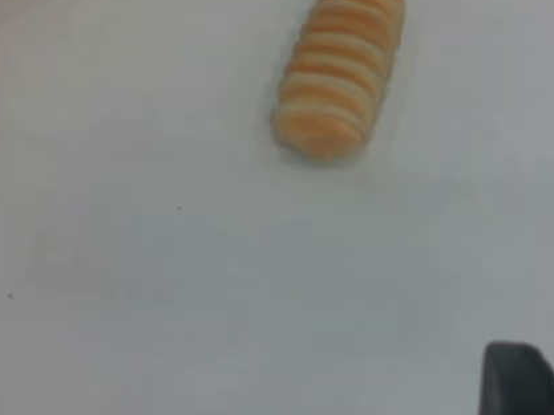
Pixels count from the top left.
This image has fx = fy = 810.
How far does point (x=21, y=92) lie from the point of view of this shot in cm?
Approximately 52.1 cm.
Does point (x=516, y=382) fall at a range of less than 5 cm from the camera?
no
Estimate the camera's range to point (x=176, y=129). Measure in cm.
51.4 cm.
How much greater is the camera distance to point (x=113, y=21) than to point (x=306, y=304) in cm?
Around 9.7 cm deeper.
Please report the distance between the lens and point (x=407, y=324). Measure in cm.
45.5 cm.
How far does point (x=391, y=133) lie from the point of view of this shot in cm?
It's 52.1 cm away.
